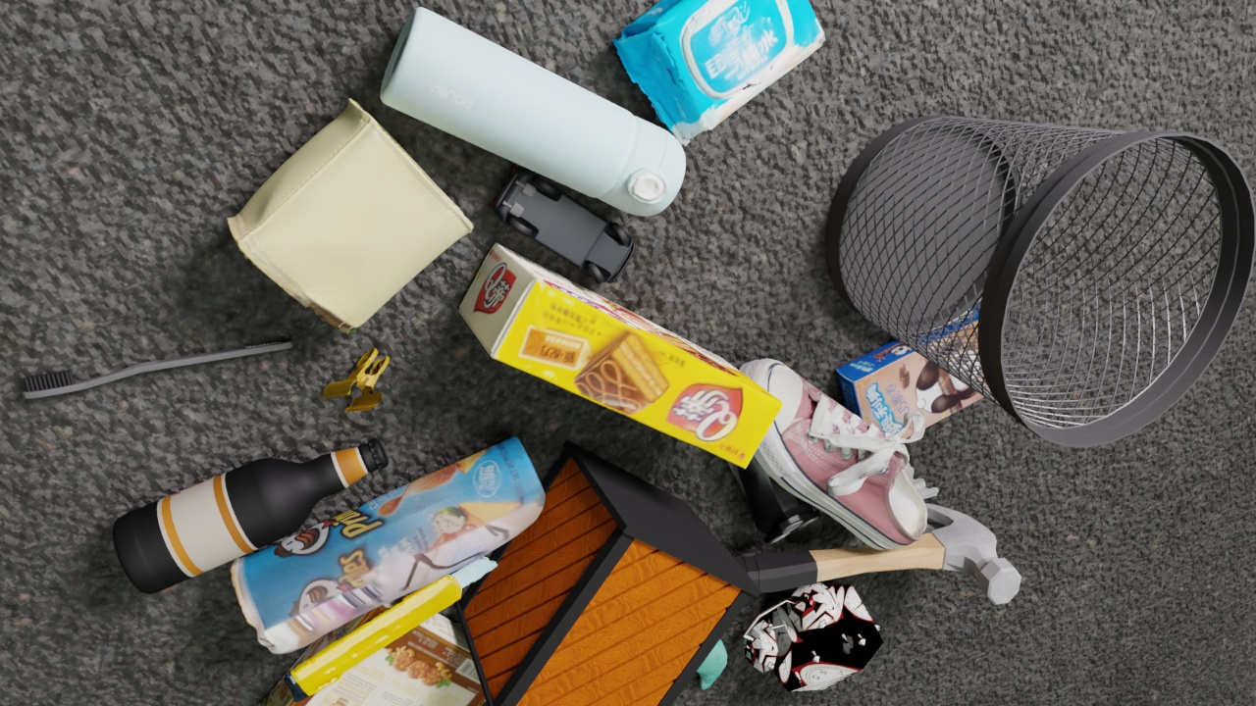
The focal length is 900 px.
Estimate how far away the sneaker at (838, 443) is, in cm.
77.3
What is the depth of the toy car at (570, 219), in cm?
66.2
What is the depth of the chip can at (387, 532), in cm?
68.3
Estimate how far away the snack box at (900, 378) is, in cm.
84.0
